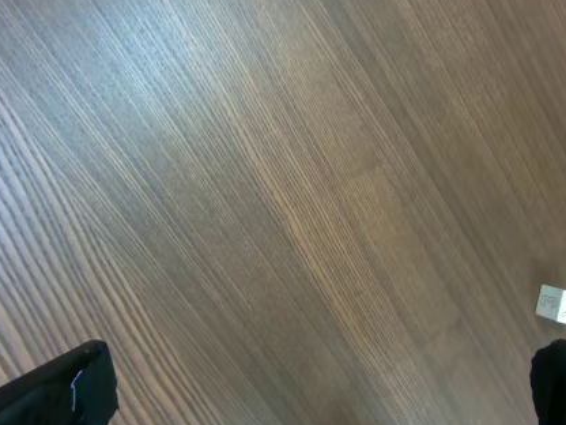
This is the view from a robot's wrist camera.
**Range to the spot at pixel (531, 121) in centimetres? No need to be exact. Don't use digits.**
Forty-one centimetres

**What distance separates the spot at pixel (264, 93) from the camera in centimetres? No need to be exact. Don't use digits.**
Thirty-six centimetres

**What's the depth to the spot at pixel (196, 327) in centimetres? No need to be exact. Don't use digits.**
Thirty-five centimetres

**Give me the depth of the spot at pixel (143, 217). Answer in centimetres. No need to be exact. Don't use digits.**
Thirty-four centimetres

